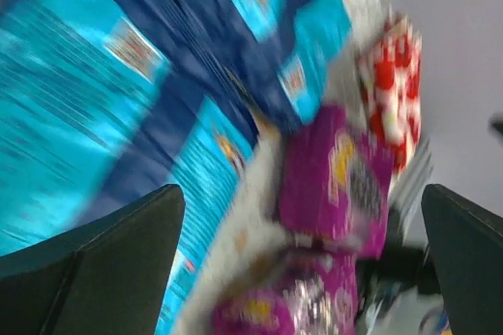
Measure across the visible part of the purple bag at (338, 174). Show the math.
Physical span ≈ 12.0 cm
Endpoints: (327, 248), (346, 124)
Span in pixels = √((346 - 327)² + (248 - 124)²) = 125 px
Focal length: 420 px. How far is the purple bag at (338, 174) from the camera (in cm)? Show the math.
Depth = focal length × physical span / span in pixels = 420 × 12.0 / 125 = 40.3 cm
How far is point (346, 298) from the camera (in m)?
0.377
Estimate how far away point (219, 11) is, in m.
0.293
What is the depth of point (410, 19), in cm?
73.8
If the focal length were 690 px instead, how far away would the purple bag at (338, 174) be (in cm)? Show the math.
Depth = focal length × physical span / span in pixels = 690 × 12.0 / 125 = 66.2 cm
